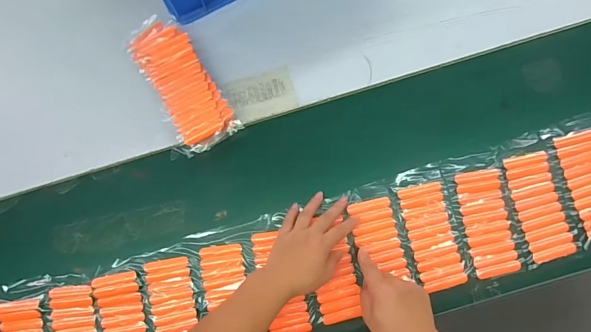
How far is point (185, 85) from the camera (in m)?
0.491
